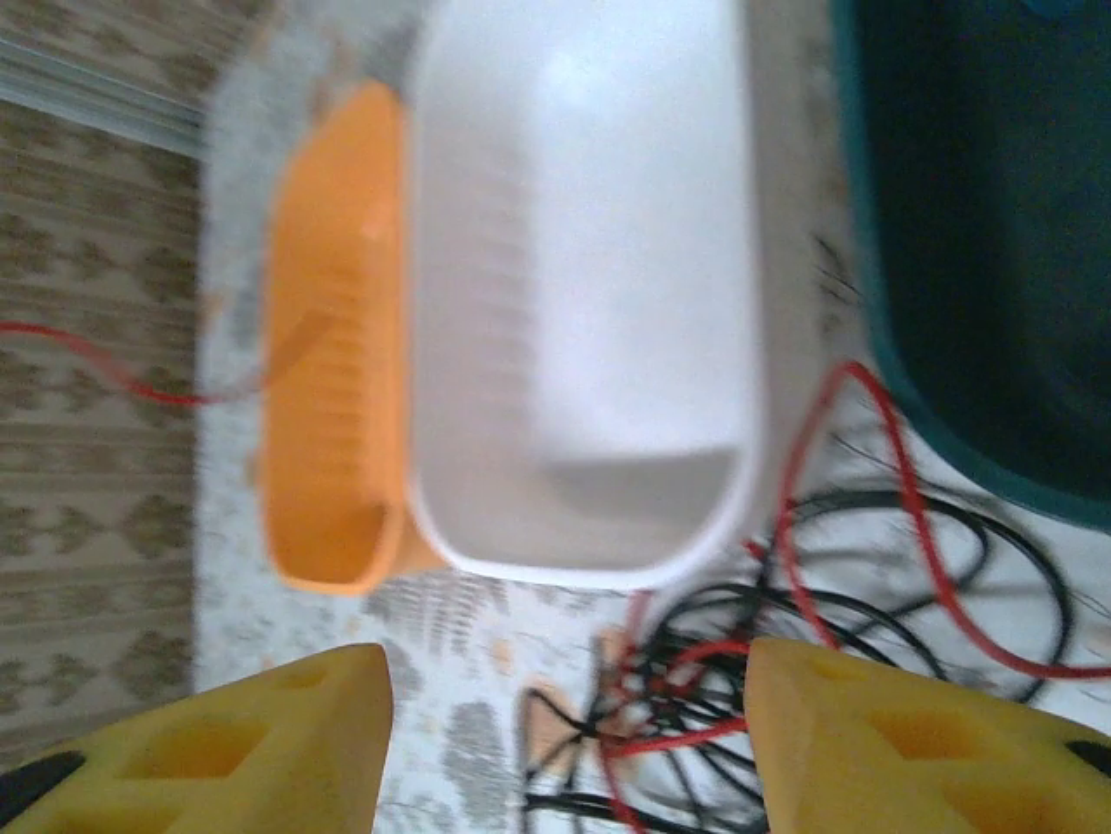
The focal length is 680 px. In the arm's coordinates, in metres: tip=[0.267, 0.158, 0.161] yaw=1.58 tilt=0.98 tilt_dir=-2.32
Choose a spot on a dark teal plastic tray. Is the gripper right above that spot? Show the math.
Dark teal plastic tray: pixel (978, 99)
Going straight down, the gripper lands at: (940, 593)
Offset right in the picture ≈ 0.027 m
Offset up in the picture ≈ 0.136 m
Picture right, in the arm's axes = (cos(yaw), sin(yaw)) = (cos(1.58), sin(1.58)) = (-0.009, 1.000)
Picture up, in the arm's axes = (-sin(yaw), cos(yaw)) = (-1.000, -0.009)
Move = offset right × picture right + offset up × picture up = 0.027 × (-0.009, 1.000) + 0.136 × (-1.000, -0.009) = (-0.136, 0.026) m
Goal = tip + move = (0.267, 0.158) + (-0.136, 0.026) = (0.131, 0.184) m
Length of the move = √((-0.136)² + 0.026²) = 0.138 m
Lined up (within 0.02 m)? 0.138 ≥ 0.02, so no
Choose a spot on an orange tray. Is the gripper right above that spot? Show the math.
Orange tray: pixel (341, 530)
Going straight down, the gripper lands at: (940, 593)
Offset right in the picture ≈ -0.315 m
Offset up in the picture ≈ 0.022 m
Picture right, in the arm's axes = (cos(yaw), sin(yaw)) = (cos(1.58), sin(1.58)) = (-0.009, 1.000)
Picture up, in the arm's axes = (-sin(yaw), cos(yaw)) = (-1.000, -0.009)
Move = offset right × picture right + offset up × picture up = -0.315 × (-0.009, 1.000) + 0.022 × (-1.000, -0.009) = (-0.019, -0.315) m
Goal = tip + move = (0.267, 0.158) + (-0.019, -0.315) = (0.248, -0.157) m
Length of the move = √((-0.019)² + (-0.315)²) = 0.316 m
Lined up (within 0.02 m)? 0.316 ≥ 0.02, so no
